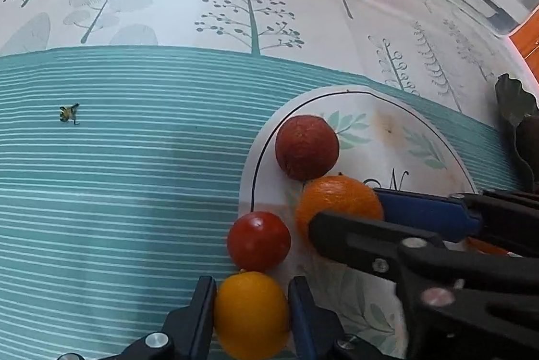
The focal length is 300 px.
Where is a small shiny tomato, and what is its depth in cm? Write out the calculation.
Pixel: (259, 241)
Edge pixels: (229, 256), (287, 227)
Size in pixels = sqrt((287 - 229)^2 + (256 - 227)^2) = 65 px
Physical size ≈ 2.8 cm
Depth = focal length * physical size / size in pixels = 300 * 2.8 / 65 = 12.9 cm
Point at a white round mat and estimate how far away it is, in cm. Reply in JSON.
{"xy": [432, 135], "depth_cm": 20.0}
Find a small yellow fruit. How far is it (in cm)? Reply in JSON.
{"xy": [251, 315], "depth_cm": 10.4}
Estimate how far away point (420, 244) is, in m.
0.073
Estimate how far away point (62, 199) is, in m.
0.131
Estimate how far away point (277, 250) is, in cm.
12.6
